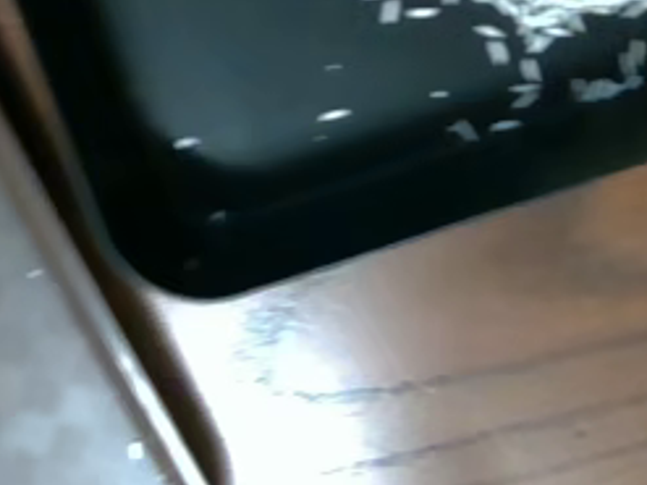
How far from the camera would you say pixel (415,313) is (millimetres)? around 254 millimetres
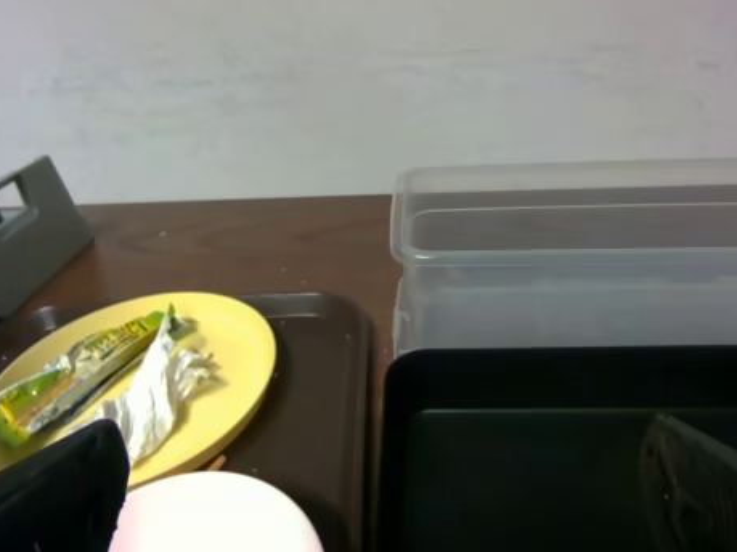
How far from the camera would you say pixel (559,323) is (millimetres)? around 335 millimetres
